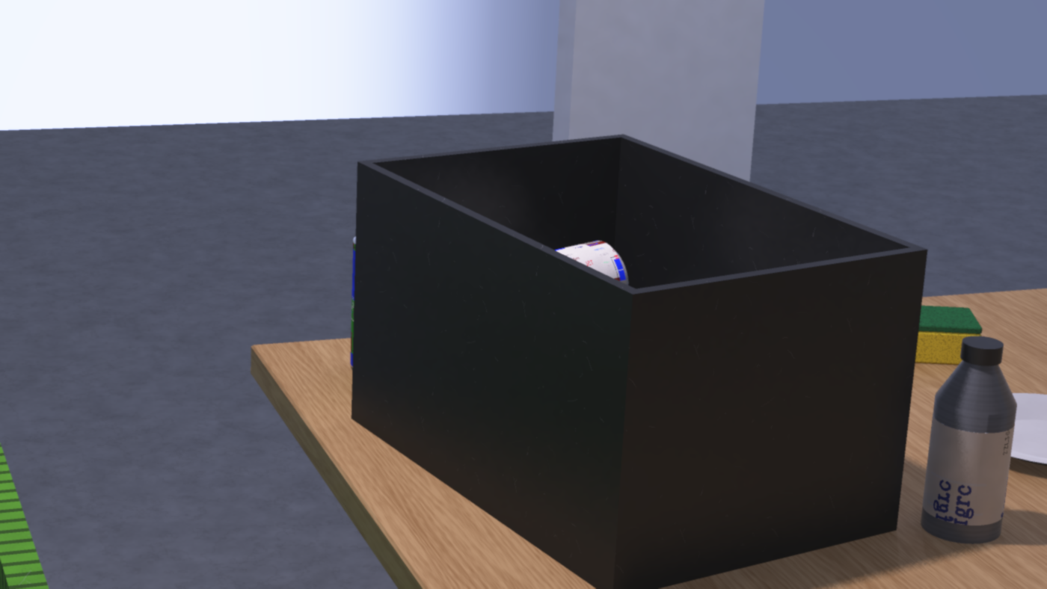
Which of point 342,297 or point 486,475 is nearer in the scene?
point 486,475

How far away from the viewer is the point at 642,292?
4.472ft

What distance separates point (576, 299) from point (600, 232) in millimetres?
393

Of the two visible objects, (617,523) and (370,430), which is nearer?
(617,523)

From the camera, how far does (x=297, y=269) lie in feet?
16.097

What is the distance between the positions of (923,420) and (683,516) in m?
0.423

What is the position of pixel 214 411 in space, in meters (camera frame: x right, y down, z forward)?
(-0.594, 0.225, 4.001)

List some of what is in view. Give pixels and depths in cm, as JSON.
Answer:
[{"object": "bottle", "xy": [970, 448], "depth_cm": 152.1}]

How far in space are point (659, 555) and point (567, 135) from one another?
225.0 cm

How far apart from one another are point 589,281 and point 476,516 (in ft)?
0.795

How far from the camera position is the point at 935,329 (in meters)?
1.920

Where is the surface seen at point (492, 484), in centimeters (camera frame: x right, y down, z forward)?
(-2.3, 14.1, 154.4)

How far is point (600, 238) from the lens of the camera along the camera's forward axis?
1805 mm

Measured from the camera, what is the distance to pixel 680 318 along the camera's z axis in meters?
1.387

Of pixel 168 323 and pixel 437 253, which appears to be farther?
pixel 168 323

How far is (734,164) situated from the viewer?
3.768m

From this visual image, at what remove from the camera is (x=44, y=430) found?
3869 mm

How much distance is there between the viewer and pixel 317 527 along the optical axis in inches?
138.21
